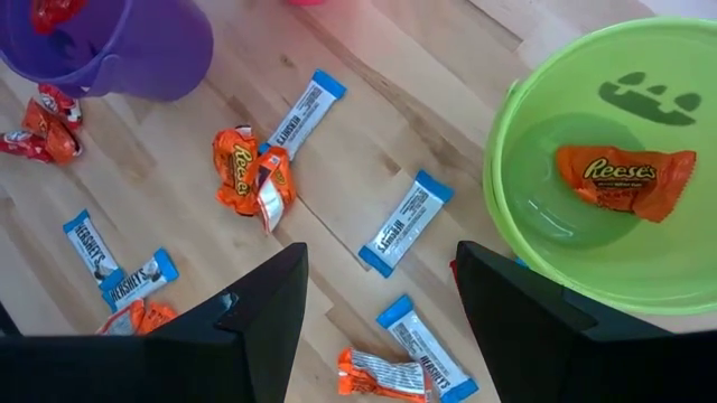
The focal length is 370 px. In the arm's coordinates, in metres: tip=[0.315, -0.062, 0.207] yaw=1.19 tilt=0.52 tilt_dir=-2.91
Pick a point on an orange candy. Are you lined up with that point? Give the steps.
Orange candy: at (621, 178)
Spot straight below the gripper: (446, 235)
Error right in the picture ≈ 0.124 m
Error up in the picture ≈ 0.043 m
Picture right, in the arm's axes = (cos(yaw), sin(yaw)) = (cos(1.19), sin(1.19)) = (0.372, 0.928)
Picture up, in the arm's axes = (-sin(yaw), cos(yaw)) = (-0.928, 0.372)
Move = error right · picture right + error up · picture up = 0.124 · (0.372, 0.928) + 0.043 · (-0.928, 0.372) = (0.006, 0.131) m
Target = tip + move = (0.315, -0.062) + (0.006, 0.131) = (0.321, 0.069) m
Distance to move = √(0.006² + 0.131²) = 0.131 m
Lined up (within 0.02 m)? 0.131 ≥ 0.02, so no
